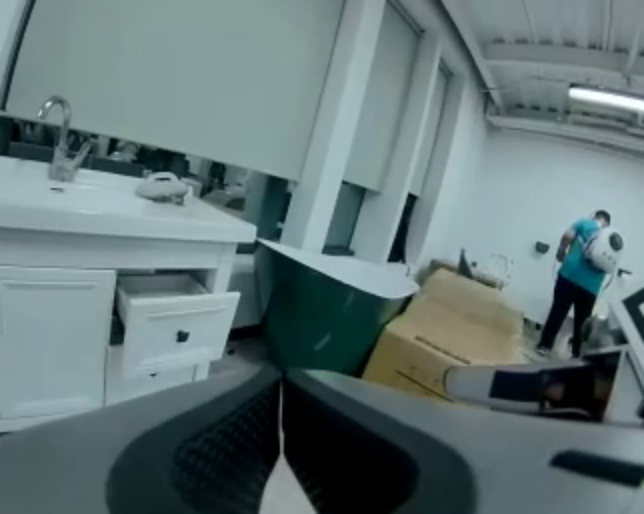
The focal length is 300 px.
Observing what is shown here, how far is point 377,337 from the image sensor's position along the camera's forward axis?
4.440 feet

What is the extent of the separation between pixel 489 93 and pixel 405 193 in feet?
8.073

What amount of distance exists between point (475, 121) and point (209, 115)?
351.0 cm

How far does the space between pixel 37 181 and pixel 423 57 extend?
297.1 cm

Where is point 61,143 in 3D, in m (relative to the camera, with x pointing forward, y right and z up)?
(0.688, -0.806, 0.343)

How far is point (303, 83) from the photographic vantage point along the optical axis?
5.347ft

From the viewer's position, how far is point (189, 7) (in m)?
0.997

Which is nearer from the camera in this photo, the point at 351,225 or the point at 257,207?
the point at 257,207

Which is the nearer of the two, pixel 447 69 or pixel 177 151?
pixel 177 151

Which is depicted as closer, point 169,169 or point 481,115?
point 169,169

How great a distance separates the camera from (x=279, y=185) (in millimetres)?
2121

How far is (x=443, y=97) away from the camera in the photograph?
3.032 meters

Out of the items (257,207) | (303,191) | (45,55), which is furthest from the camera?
(257,207)

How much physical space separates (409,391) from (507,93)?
4277 millimetres

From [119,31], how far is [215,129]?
2.075 ft

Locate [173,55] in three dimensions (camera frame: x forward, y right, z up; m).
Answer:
(1.048, -0.639, 0.889)

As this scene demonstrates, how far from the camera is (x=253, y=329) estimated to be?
1740mm

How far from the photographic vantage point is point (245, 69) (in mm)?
1329

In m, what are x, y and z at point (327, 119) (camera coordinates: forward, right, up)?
(1.755, 0.046, 0.852)

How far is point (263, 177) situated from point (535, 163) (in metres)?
3.855

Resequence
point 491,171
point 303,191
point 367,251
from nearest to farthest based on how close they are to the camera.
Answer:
1. point 303,191
2. point 367,251
3. point 491,171

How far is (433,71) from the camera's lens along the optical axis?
2.359m

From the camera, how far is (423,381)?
49.25 inches
